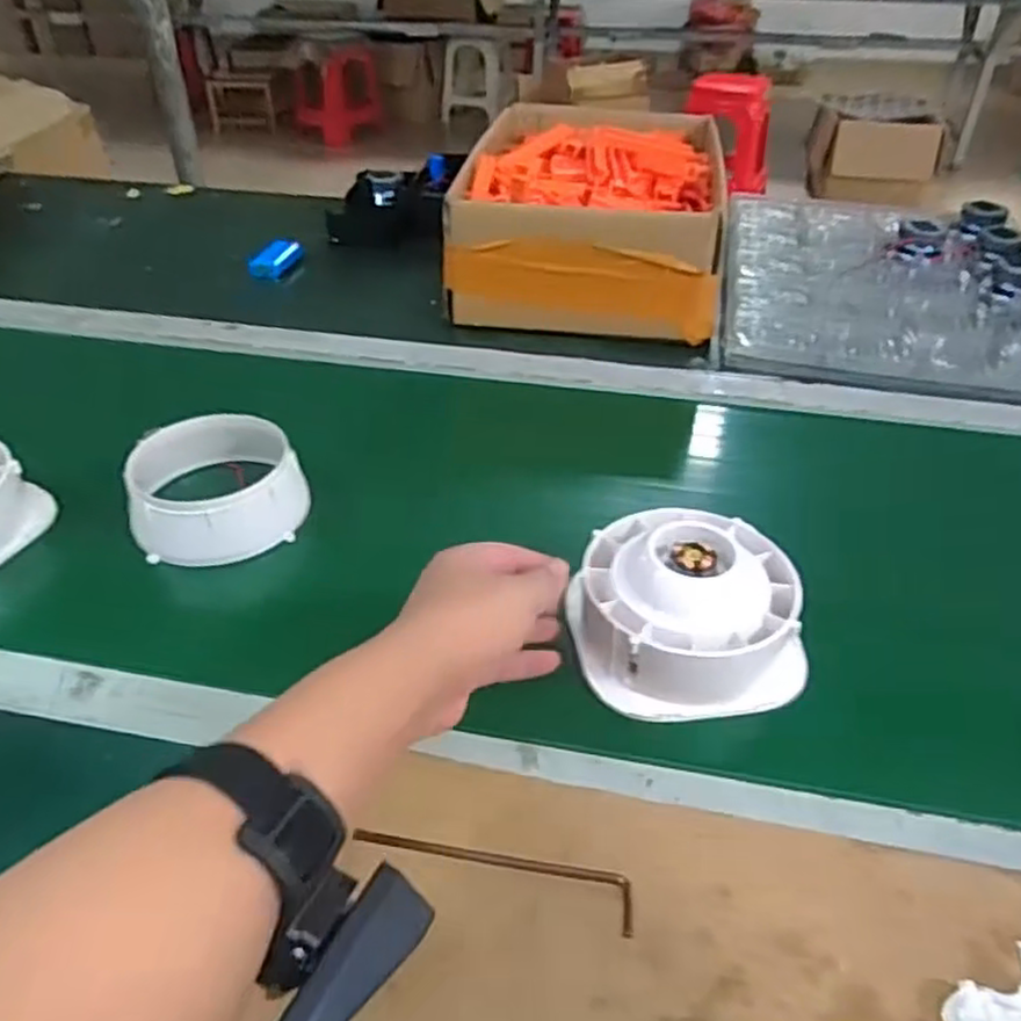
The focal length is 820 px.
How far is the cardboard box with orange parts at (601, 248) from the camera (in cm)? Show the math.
Edges: (443, 224), (723, 224)
True size: about 31.0 cm
Apparent size = 723 - 443 = 280 px
Distance from the camera = focal length * true size / apparent size = 820 * 31.0 / 280 = 90.8 cm
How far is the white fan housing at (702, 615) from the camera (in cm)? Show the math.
Edges: (566, 615), (802, 615)
True size: about 14.5 cm
Apparent size = 802 - 566 = 236 px
Distance from the camera = focal length * true size / apparent size = 820 * 14.5 / 236 = 50.4 cm
